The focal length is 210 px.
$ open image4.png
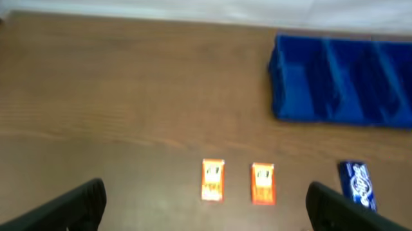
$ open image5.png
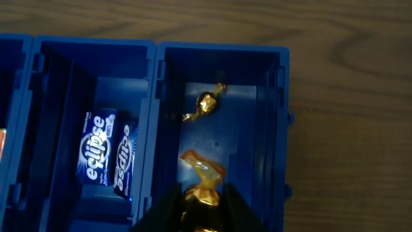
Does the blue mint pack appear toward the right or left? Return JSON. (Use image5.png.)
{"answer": "left"}
